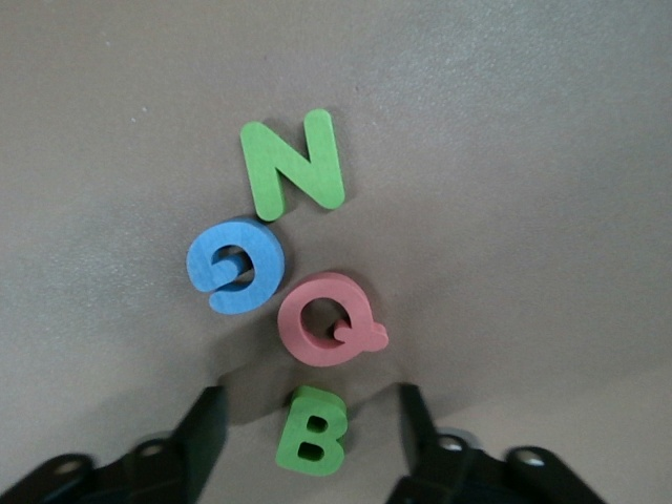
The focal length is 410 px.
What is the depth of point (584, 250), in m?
0.140
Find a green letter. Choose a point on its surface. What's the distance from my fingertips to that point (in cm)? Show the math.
Where the fingertips would meet: at (311, 401), depth: about 16.4 cm
Green letter: at (269, 156), depth: about 12.8 cm
Ahead = object depth - fingertip depth = 12.8 - 16.4 = -3.6 cm
Right of the fingertips: about -1.1 cm
Down from the fingertips: about -9.0 cm
Distance = sqrt(ahead^2 + right^2 + down^2) = sqrt((-3.6)^2 + (-1.1)^2 + (-9.0)^2) = 9.8 cm
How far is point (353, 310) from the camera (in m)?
0.138
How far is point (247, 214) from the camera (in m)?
0.141
